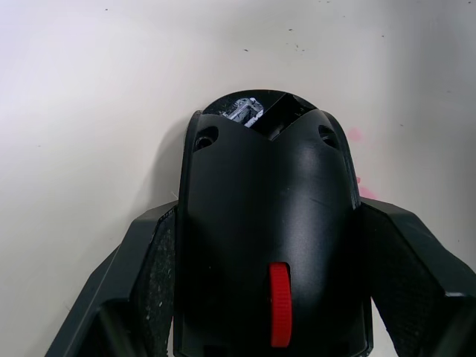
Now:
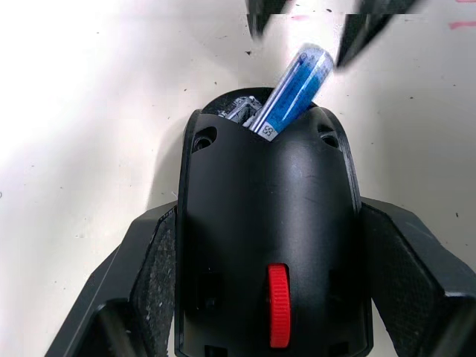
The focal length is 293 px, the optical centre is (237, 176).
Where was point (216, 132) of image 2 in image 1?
on the gripper
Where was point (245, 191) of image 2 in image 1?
moved
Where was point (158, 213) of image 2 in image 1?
on the gripper
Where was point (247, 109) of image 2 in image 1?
moved
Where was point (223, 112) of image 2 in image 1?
on the gripper
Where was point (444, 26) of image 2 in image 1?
out of view
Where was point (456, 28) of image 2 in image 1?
out of view
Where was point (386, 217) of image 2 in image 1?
on the gripper
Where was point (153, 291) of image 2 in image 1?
on the gripper
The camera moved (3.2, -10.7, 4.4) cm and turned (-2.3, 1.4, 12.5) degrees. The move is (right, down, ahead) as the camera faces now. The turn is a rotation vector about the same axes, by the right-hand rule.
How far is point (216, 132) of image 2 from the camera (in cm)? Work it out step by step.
Same point in image 1: it moves with the camera, so can't triangulate
Depth by eye ≈ 10.2 cm
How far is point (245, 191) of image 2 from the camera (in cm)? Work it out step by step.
Same point in image 1: it moved, so can't triangulate
Depth by eye ≈ 8.8 cm
